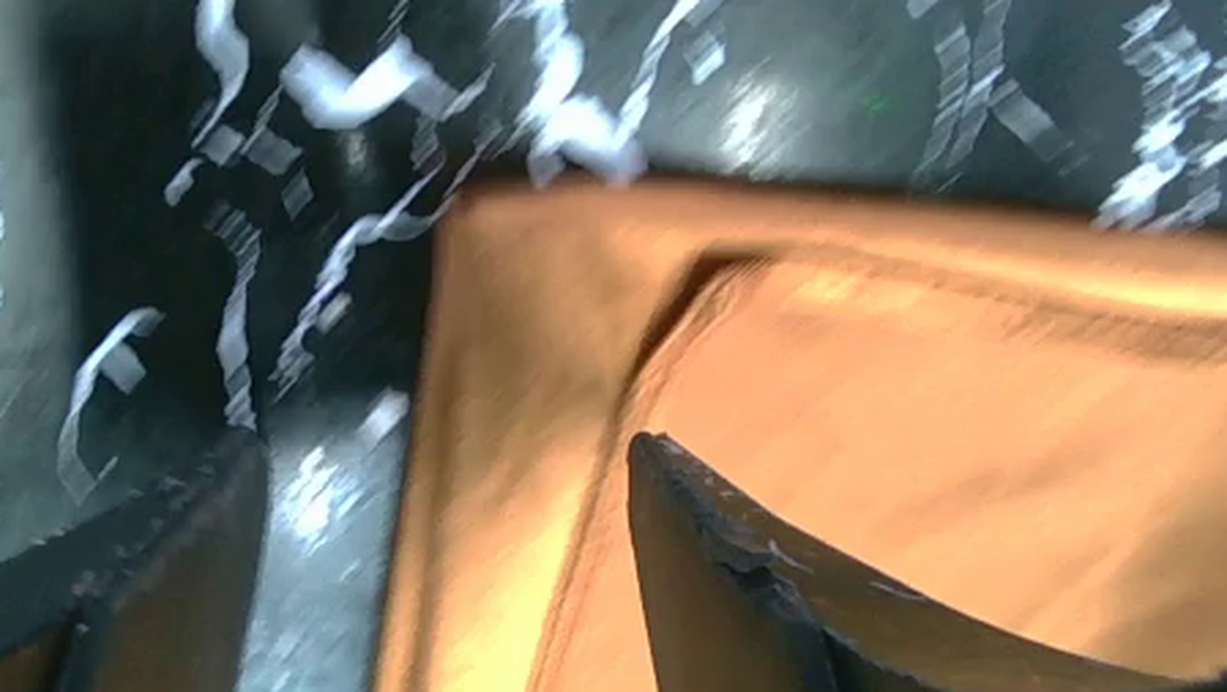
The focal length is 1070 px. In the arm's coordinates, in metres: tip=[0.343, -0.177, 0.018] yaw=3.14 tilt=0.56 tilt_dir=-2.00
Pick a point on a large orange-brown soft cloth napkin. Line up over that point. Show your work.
Large orange-brown soft cloth napkin: at (1050, 422)
Spot straight below the gripper: (438, 453)
Offset right in the picture: about 0.109 m
Offset up in the picture: about -0.008 m (measured in the arm's xy plane; from this camera angle, the point appears above the landing spot)
Picture right, in the arm's axes = (cos(yaw), sin(yaw)) = (cos(3.14), sin(3.14)) = (-1.000, 0.002)
Picture up, in the arm's axes = (-sin(yaw), cos(yaw)) = (-0.002, -1.000)
Move = offset right * picture right + offset up * picture up = 0.109 * (-1.000, 0.002) + (-0.008) * (-0.002, -1.000) = (-0.109, 0.008) m
Target = tip + move = (0.343, -0.177) + (-0.109, 0.008) = (0.234, -0.169) m
Distance to move = sqrt((-0.109)^2 + 0.008^2) = 0.109 m
Already lined up (within 0.02 m)? 0.109 >= 0.02, so no
